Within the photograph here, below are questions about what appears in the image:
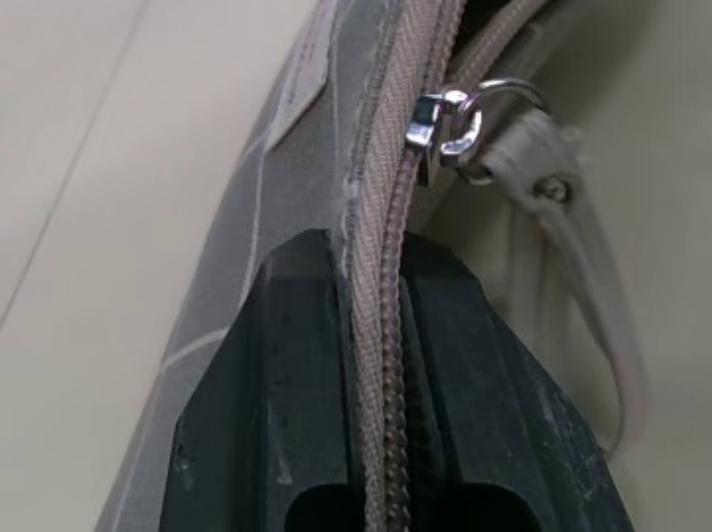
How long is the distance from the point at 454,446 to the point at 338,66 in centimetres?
6.0

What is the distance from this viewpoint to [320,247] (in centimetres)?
8.1

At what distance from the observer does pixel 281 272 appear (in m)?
0.08

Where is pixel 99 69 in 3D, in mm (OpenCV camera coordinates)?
(-123, -94, 361)

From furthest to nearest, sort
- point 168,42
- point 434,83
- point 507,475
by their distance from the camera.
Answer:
point 168,42, point 434,83, point 507,475

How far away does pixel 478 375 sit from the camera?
0.228 feet

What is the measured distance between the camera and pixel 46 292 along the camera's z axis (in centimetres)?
26.8

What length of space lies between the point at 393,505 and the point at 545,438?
0.01 m

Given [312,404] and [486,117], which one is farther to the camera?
[486,117]

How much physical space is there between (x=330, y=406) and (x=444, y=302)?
0.02 meters

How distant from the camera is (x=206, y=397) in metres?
0.07

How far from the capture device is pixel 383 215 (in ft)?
0.26

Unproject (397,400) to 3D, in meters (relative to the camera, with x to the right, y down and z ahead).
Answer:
(0.004, 0.012, 0.072)

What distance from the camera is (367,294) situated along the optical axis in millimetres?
75

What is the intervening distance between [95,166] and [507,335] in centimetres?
26.2

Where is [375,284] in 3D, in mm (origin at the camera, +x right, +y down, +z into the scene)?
(2, 2, 76)

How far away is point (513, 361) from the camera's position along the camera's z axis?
0.235 feet

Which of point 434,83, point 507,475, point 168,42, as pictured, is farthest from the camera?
point 168,42

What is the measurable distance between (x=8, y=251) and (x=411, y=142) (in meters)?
0.26

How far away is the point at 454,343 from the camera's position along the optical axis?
7.1cm

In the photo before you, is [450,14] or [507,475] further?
[450,14]

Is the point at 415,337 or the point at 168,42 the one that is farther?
the point at 168,42

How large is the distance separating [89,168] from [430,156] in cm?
25.0
